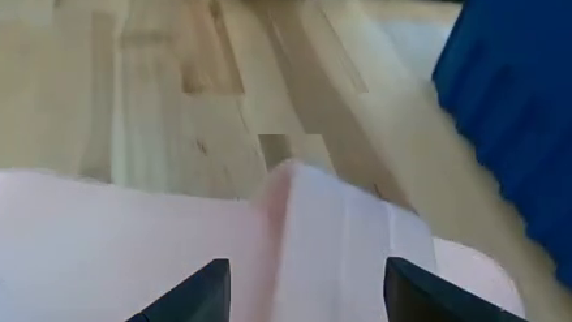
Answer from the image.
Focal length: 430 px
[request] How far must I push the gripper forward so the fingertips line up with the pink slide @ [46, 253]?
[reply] 2.2 in
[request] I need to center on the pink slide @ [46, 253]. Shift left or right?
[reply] left
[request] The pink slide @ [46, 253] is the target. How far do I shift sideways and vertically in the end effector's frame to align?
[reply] left 4.0 in; down 0.9 in
